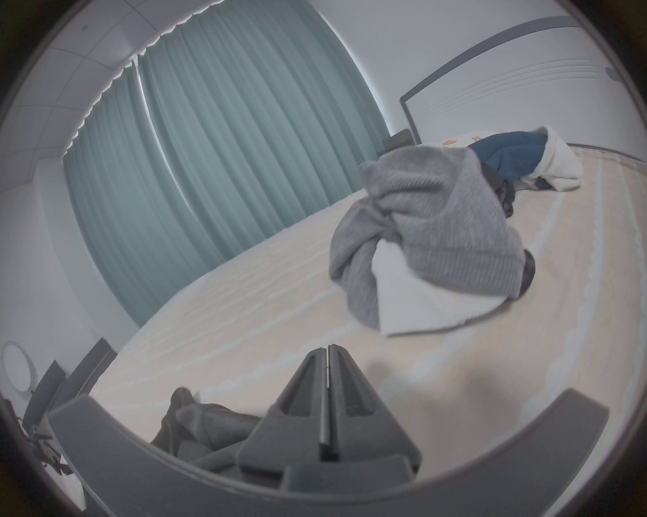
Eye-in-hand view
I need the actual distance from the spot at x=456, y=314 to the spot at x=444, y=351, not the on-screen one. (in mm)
29mm.
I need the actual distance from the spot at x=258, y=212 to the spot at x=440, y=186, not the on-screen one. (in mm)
1302mm.
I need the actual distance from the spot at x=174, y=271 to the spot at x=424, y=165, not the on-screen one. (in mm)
1849mm.
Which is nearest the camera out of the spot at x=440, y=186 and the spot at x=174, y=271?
The spot at x=440, y=186.
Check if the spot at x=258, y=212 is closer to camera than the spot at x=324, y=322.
No.
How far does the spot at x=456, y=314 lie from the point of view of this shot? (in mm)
96mm.
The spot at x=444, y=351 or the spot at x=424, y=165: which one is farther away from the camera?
The spot at x=424, y=165.
